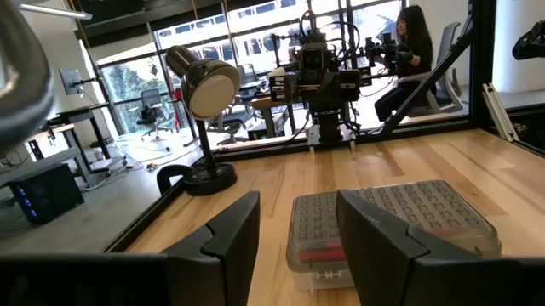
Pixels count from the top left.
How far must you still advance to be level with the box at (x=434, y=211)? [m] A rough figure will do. Around 0.16 m to go.
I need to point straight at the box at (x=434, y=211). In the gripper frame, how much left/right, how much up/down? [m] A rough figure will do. Go 0.16 m to the right and 0.10 m down.
